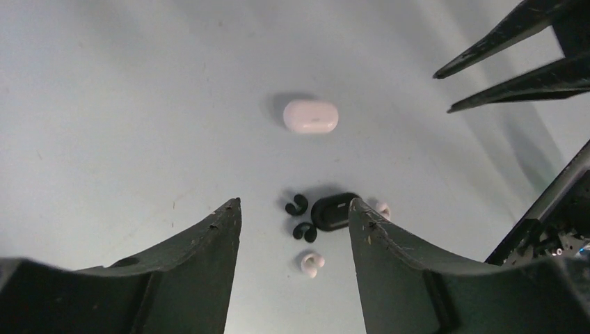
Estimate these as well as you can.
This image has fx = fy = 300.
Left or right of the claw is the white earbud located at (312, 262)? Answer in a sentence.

I'm going with right.

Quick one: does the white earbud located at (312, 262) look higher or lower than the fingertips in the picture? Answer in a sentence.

In the picture, the white earbud located at (312, 262) appears lower than the fingertips.

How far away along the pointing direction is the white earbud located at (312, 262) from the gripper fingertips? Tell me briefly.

Looks like 5.6 cm.

